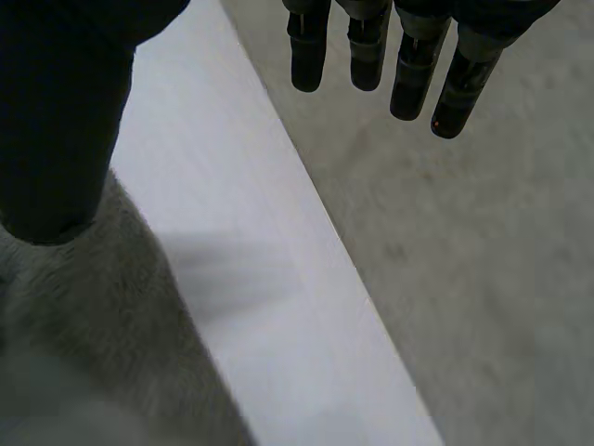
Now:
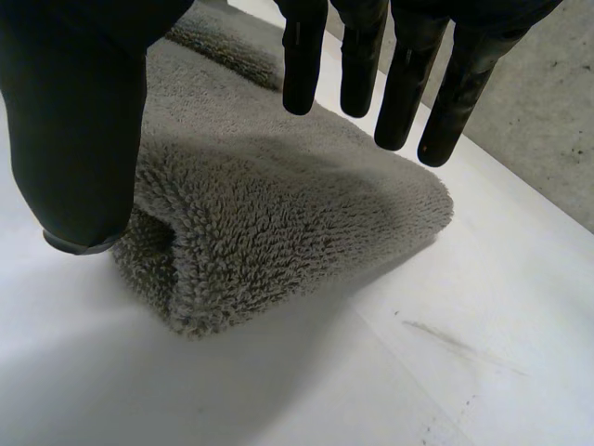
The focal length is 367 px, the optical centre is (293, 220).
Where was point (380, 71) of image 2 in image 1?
[271, 101]
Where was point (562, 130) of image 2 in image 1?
[394, 226]
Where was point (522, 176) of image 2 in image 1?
[351, 253]
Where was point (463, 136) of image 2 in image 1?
[315, 196]
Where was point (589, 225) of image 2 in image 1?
[386, 319]
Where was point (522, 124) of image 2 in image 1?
[367, 207]
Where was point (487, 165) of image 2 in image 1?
[313, 235]
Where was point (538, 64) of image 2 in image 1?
[395, 157]
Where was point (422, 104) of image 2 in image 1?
[294, 150]
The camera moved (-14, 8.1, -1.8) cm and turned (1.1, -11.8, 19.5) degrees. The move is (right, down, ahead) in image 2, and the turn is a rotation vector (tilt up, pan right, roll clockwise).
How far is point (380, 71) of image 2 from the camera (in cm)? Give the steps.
Same point in image 1: (271, 101)
Lens distortion: small
Corrected for the turn = (271, 101) rotated by (-1.1, 11.8, -19.5) degrees = (308, 110)
Disparity in x = 308 - 380 = -72 px
Pixels from centre = 308 - 293 = 15 px
Depth = (focal length × move right - pixels from centre × move ahead) / disparity = (367 × (-14) - 15 × (-1.8)) / (-72) = (-5138 - (-27)) / (-72) = -5111 / (-72) = 71.0 cm
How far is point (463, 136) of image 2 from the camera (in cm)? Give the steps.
Same point in image 1: (315, 196)
Lens distortion: small
Corrected for the turn = (315, 196) rotated by (-1.1, 11.8, -19.5) degrees = (383, 183)
Disparity in x = 383 - 463 = -80 px
Pixels from centre = 383 - 293 = 90 px
Depth = (focal length × move right - pixels from centre × move ahead) / disparity = (367 × (-14) - 90 × (-1.8)) / (-80) = (-5138 - (-162)) / (-80) = -4976 / (-80) = 62.2 cm
